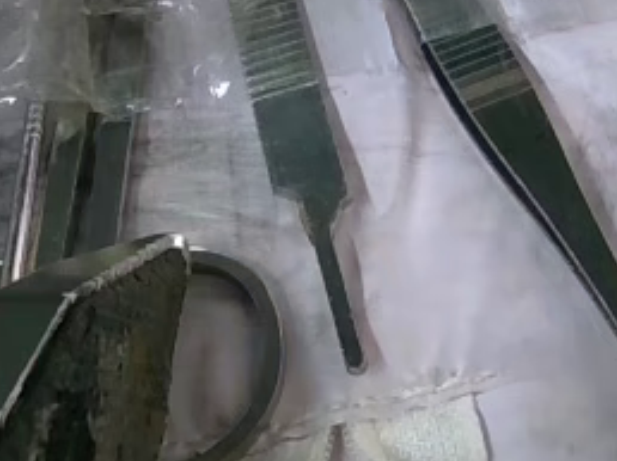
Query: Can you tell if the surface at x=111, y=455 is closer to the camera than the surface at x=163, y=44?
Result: Yes.
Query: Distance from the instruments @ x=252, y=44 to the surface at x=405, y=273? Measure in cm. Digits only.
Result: 4.0
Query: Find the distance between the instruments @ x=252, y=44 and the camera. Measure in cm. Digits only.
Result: 12.7
